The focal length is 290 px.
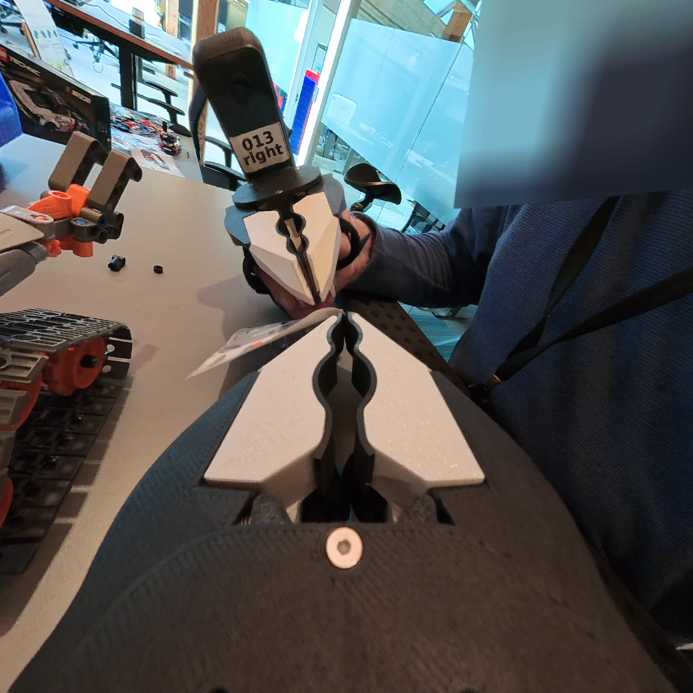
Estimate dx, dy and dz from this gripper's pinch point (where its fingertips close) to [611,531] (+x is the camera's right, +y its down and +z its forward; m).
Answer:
(0.190, 0.148, 0.056)

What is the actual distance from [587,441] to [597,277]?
4.85 inches

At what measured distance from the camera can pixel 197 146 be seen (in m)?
2.231

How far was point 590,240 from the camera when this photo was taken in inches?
8.74

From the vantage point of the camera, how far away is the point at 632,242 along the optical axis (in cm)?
20.4

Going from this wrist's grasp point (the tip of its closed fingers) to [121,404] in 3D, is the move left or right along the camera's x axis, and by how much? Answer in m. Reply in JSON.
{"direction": "left", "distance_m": 0.137}

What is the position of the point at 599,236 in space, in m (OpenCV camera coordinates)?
(0.190, -0.082, 0.218)

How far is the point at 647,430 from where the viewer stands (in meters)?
0.192

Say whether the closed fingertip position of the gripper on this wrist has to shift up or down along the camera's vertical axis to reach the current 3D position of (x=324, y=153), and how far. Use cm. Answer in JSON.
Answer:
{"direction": "up", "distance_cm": 259.6}

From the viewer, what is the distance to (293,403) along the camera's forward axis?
3.26 inches

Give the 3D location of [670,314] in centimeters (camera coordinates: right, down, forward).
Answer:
(20.4, -2.0, 18.3)

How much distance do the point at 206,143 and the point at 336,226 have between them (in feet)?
12.073

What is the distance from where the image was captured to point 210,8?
246.0 cm

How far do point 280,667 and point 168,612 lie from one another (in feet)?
0.060

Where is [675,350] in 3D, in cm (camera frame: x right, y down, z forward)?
(20.4, 0.3, 18.1)

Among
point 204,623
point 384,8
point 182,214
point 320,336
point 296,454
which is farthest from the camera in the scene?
point 384,8

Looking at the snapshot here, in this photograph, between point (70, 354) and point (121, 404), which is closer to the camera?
point (70, 354)

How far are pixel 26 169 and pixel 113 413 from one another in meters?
0.320

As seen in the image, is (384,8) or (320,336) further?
(384,8)

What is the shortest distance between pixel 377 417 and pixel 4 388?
127 mm

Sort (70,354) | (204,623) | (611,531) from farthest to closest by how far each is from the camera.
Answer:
1. (611,531)
2. (70,354)
3. (204,623)

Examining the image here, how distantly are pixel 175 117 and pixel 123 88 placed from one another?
0.392 m

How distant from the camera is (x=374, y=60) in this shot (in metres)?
2.826

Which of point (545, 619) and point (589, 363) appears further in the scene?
point (589, 363)

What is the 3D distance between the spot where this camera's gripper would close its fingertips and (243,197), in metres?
0.146

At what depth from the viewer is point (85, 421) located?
0.160 meters

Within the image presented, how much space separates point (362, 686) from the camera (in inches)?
1.44
